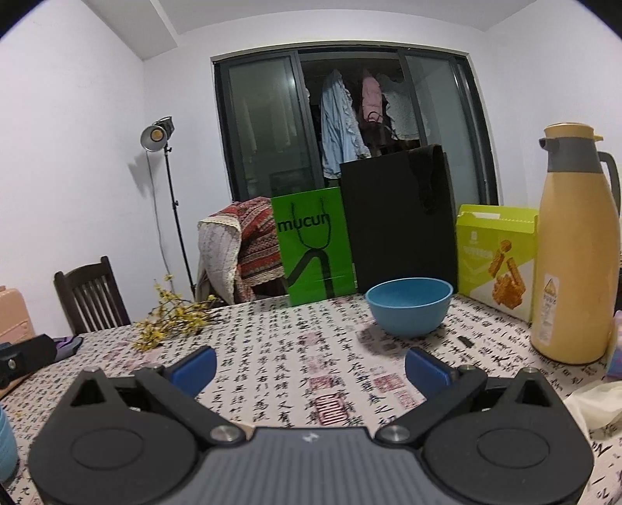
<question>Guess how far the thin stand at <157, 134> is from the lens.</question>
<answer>151.7 centimeters or so.</answer>
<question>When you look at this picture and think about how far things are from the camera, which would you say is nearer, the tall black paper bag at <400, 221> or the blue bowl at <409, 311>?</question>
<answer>The blue bowl is in front.</answer>
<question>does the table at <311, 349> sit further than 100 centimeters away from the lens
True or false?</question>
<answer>false</answer>
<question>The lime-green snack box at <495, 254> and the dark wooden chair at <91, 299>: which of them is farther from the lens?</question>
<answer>The dark wooden chair lies farther out.</answer>
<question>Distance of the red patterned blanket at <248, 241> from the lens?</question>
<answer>That's 125.2 centimeters.</answer>
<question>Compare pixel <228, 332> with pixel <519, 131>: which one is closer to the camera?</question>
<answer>Going with pixel <228, 332>.</answer>
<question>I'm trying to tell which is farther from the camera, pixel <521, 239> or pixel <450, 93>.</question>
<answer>Pixel <450, 93> is farther.</answer>
